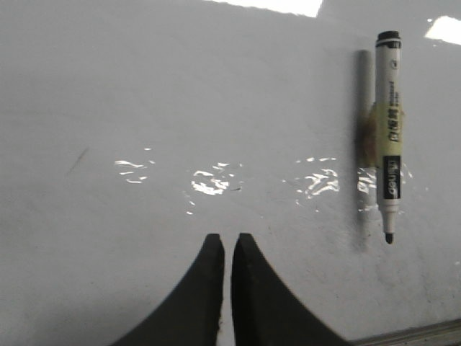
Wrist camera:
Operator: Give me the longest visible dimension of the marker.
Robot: 13.7 centimeters
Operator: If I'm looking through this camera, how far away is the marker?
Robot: 23.0 centimeters
